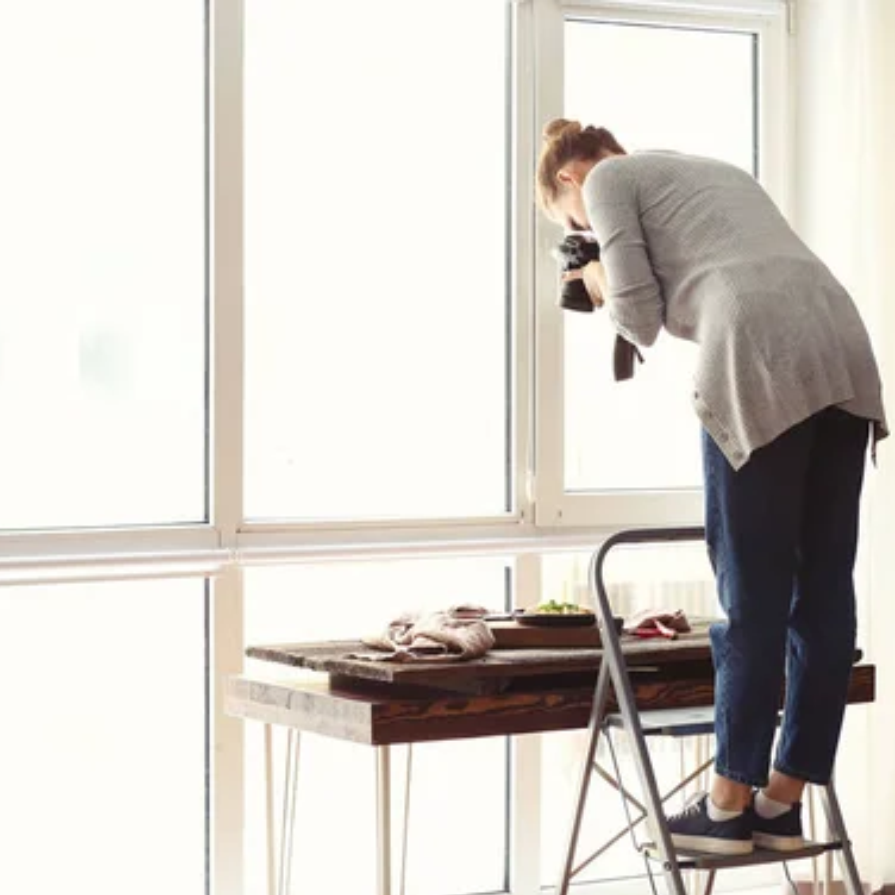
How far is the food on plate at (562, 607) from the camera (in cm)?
320.7
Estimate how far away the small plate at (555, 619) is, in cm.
315.4
